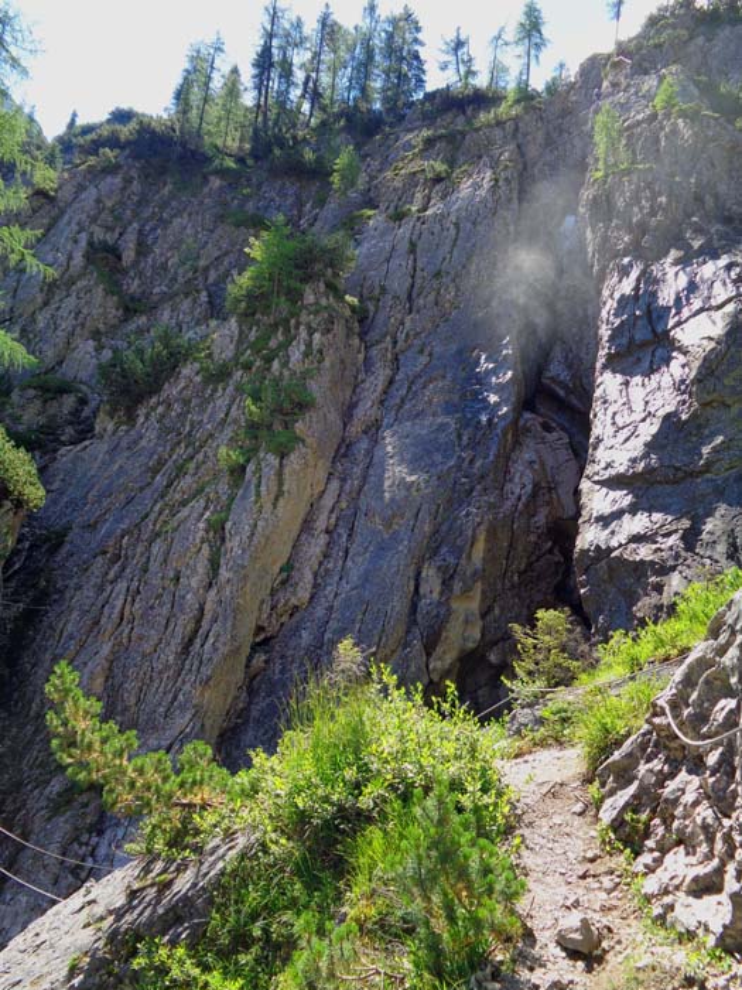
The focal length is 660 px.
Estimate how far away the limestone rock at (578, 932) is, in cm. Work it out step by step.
Edge pixels: (555, 937), (601, 937)
Real size ≈ 24.5 cm
Size in pixels = 601 - 555 = 46 px
Distance from the camera = focal length · real size / size in pixels = 660 · 24.5 / 46 = 351.5 cm
